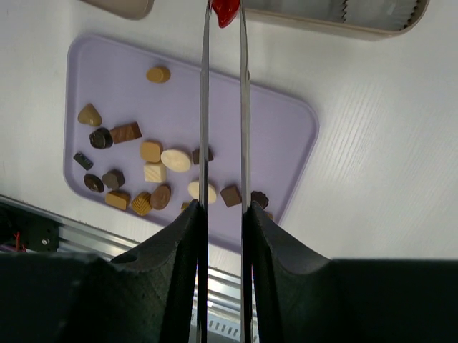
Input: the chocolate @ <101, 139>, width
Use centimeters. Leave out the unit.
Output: 2.7
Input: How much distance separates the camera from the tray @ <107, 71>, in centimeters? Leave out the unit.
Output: 33.6
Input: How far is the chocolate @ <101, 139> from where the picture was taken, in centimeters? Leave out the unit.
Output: 35.7
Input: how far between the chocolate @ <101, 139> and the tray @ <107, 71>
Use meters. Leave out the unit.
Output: 0.085
